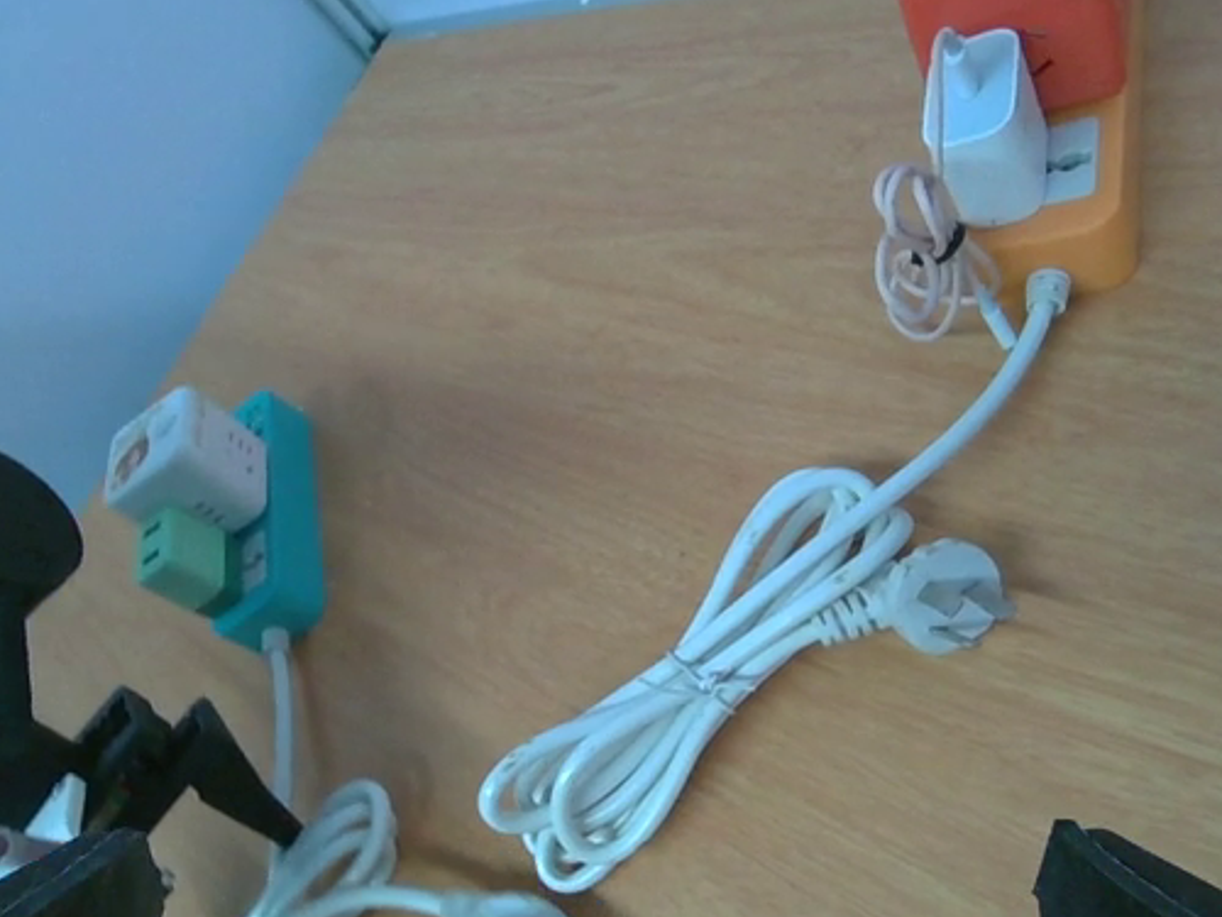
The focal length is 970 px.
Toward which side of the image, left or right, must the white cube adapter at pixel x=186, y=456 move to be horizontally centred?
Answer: right
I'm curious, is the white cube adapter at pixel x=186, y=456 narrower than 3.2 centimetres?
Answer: no
